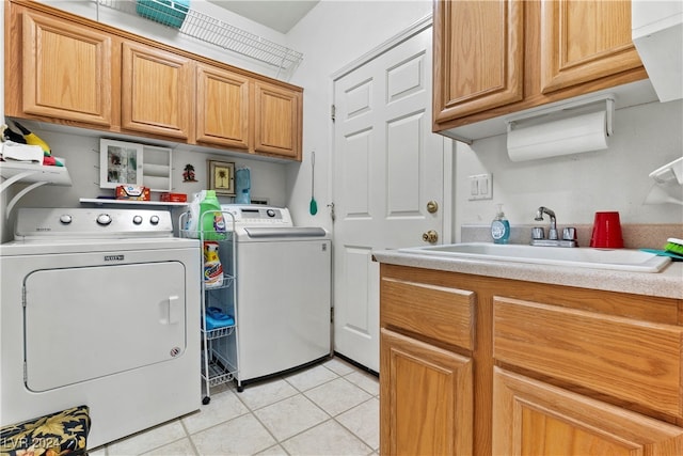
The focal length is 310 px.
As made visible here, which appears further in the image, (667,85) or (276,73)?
(276,73)

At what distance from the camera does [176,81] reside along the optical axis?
2.07 m

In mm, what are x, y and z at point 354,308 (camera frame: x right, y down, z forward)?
(93, 560, 2199)

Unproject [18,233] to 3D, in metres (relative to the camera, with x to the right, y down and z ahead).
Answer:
(-1.69, 0.03, 1.64)

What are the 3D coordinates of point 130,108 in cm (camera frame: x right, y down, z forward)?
(-128, -73, 191)

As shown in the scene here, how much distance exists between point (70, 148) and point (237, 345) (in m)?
1.62

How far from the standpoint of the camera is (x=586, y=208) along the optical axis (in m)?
1.21

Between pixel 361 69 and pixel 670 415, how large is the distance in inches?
84.5

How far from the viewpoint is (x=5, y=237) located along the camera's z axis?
164 cm

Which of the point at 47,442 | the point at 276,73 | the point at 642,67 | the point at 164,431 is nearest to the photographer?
the point at 642,67

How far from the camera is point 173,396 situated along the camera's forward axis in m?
1.61

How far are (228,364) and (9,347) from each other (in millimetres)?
1044

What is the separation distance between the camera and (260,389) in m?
1.92

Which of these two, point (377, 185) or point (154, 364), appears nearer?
point (154, 364)

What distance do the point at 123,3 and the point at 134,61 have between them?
0.63m

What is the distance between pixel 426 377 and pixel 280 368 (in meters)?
1.33

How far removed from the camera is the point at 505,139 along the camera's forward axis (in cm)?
144

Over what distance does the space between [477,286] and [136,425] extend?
168 centimetres

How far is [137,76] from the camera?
193 cm

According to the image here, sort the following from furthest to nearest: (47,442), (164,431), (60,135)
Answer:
1. (60,135)
2. (164,431)
3. (47,442)

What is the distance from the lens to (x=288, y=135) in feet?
8.51

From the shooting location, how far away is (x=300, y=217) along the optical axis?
2705mm
